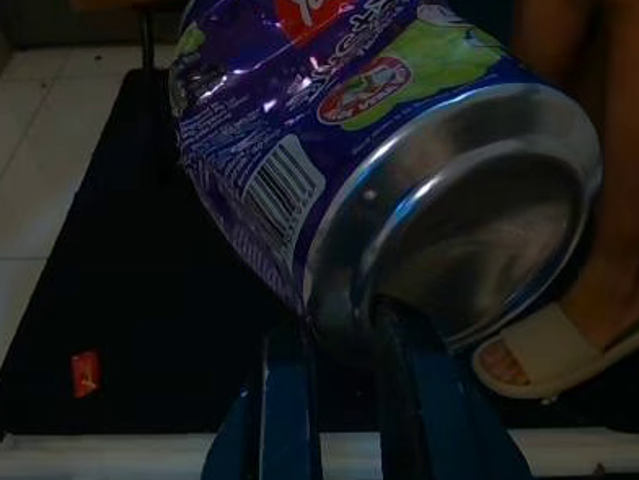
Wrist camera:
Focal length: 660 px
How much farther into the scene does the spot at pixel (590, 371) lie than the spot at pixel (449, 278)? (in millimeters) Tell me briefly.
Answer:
Around 737 millimeters, I think.
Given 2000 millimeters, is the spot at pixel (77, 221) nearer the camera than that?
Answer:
Yep.
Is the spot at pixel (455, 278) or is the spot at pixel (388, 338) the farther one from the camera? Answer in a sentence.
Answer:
The spot at pixel (455, 278) is more distant.
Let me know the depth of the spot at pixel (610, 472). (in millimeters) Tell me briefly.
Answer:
Maybe 795 millimeters.
